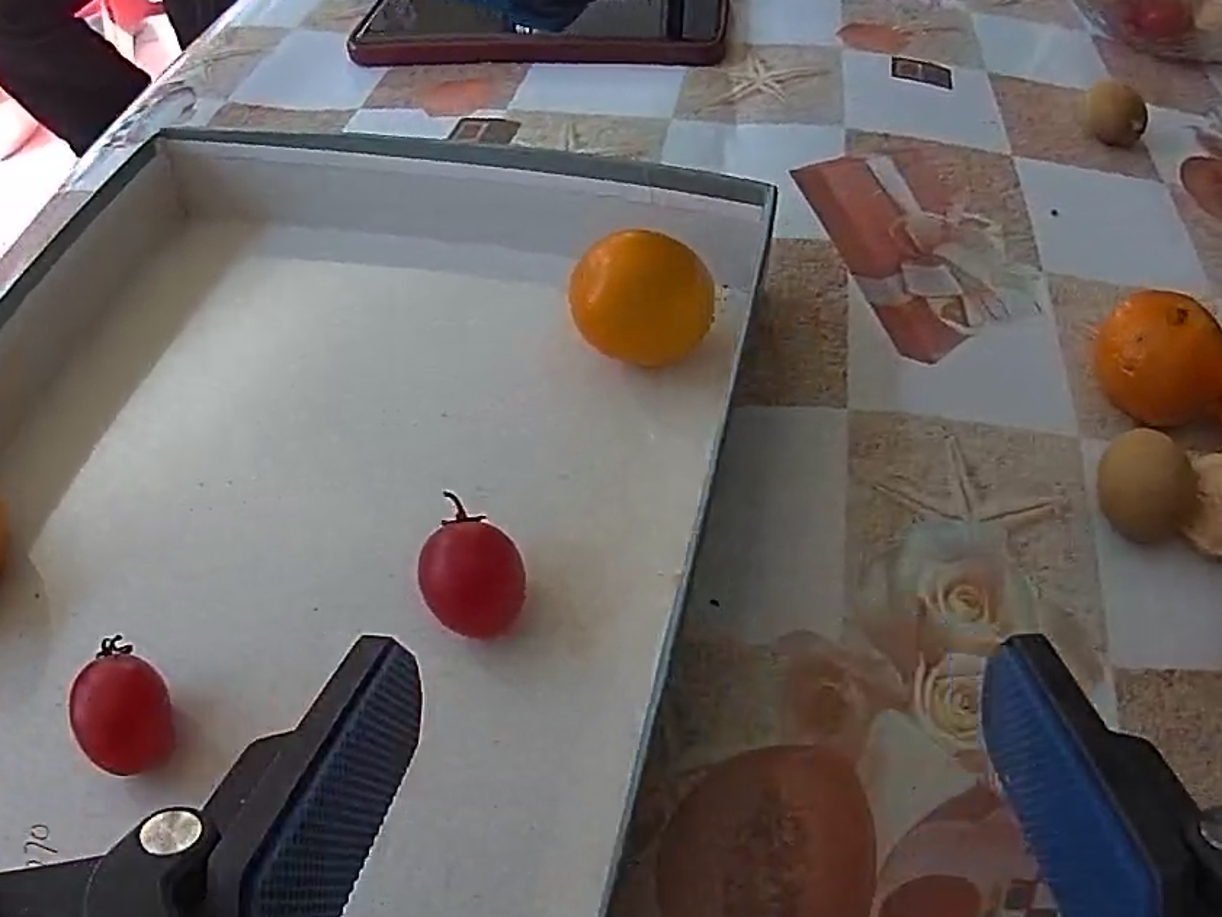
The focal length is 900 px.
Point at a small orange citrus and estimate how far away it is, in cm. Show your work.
Position in the image: (635, 294)
Endpoints: (568, 298), (714, 298)
Span in pixels = 714 - 568 = 146 px
True span ≈ 3.5 cm
Distance = focal length × true span / span in pixels = 900 × 3.5 / 146 = 21.6 cm
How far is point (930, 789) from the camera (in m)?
0.163
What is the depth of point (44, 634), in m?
0.169
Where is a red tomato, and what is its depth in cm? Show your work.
Position in the image: (474, 576)
Endpoints: (421, 548), (525, 595)
Span in pixels = √((525 - 421)² + (595 - 548)²) = 114 px
True span ≈ 2.3 cm
Distance = focal length × true span / span in pixels = 900 × 2.3 / 114 = 18.2 cm
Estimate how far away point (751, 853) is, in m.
0.155
